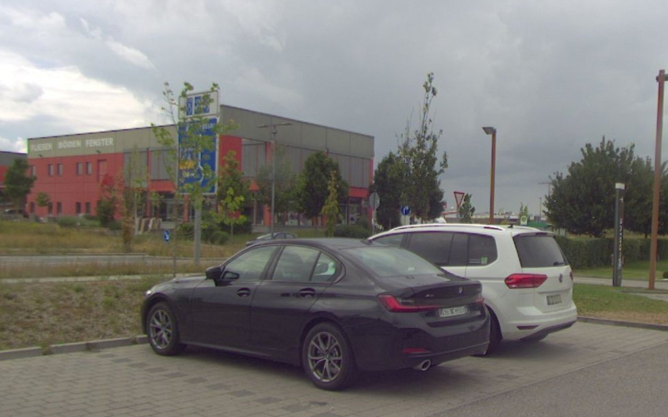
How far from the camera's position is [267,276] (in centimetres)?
723

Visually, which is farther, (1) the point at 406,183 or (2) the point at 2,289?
(1) the point at 406,183

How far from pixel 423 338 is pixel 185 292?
335cm

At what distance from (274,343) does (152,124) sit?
341 inches

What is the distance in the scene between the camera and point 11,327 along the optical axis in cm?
1471

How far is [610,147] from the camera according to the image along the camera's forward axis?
1382 inches

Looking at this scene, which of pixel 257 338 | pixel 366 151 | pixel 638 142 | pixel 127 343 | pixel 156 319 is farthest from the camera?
pixel 366 151

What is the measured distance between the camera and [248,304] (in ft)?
24.0

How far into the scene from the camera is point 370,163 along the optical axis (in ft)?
263

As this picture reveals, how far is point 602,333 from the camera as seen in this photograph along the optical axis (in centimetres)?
997

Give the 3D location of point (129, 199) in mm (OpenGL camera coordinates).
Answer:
(-11261, 444, -38957)

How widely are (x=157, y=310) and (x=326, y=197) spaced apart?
51.5 metres

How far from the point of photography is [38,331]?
14.9m

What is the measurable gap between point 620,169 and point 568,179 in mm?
2759

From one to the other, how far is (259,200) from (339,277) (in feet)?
170

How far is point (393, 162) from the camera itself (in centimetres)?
2115

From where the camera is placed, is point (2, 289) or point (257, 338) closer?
point (257, 338)

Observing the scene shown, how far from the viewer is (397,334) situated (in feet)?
20.0

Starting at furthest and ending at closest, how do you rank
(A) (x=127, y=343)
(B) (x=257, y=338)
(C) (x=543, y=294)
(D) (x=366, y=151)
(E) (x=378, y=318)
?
(D) (x=366, y=151) > (A) (x=127, y=343) > (C) (x=543, y=294) > (B) (x=257, y=338) > (E) (x=378, y=318)

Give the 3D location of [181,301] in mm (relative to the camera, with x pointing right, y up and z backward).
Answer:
(-1790, -1070, -8160)

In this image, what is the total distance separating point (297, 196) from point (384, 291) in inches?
2084

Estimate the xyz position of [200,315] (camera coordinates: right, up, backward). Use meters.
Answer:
(-1.54, -1.21, -8.01)
